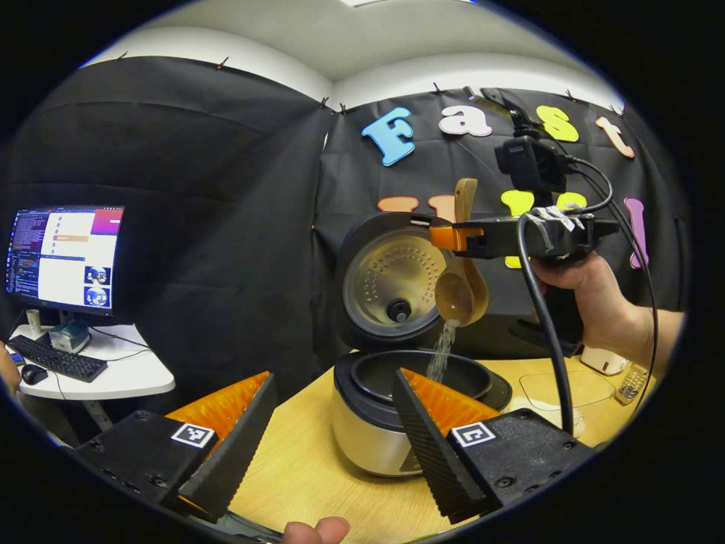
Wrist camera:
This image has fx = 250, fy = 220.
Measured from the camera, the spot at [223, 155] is 658 millimetres away.
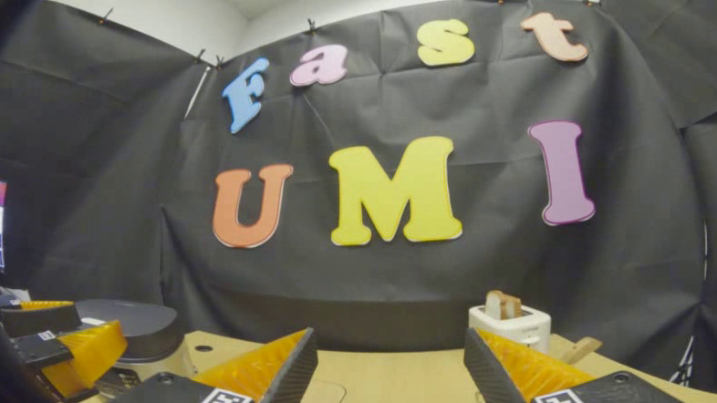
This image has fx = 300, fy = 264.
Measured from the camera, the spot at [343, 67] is 986 millimetres away.
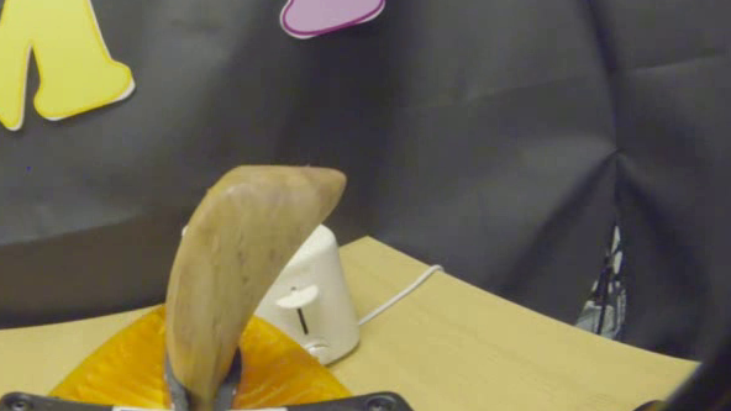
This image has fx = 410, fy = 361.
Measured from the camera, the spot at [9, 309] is 448 millimetres away.
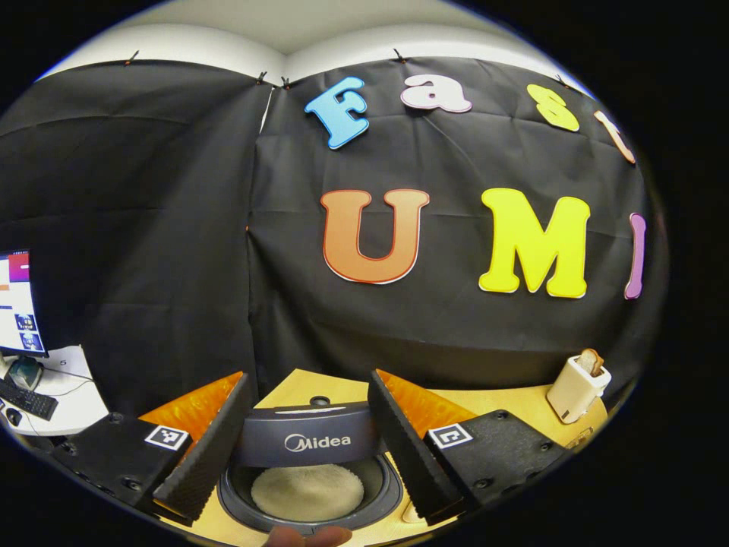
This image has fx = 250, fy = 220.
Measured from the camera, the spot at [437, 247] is 591 millimetres away.
